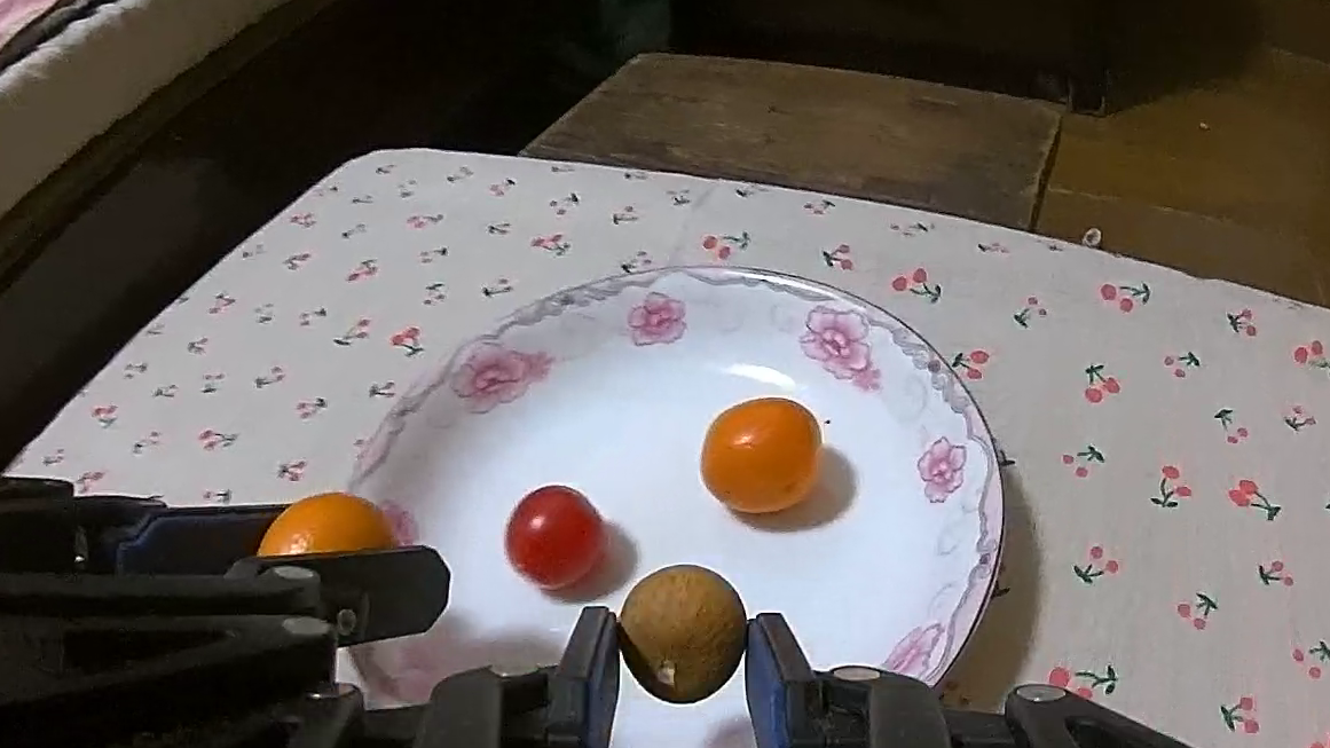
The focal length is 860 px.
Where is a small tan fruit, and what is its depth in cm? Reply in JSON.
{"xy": [684, 616], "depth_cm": 14.2}
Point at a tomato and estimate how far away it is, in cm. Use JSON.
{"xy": [551, 538], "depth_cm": 23.4}
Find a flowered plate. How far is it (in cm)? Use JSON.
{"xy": [601, 384], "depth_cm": 29.5}
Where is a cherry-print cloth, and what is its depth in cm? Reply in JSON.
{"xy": [1257, 549], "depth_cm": 21.9}
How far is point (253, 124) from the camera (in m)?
0.492
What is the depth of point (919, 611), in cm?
20.8
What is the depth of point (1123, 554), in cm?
22.9
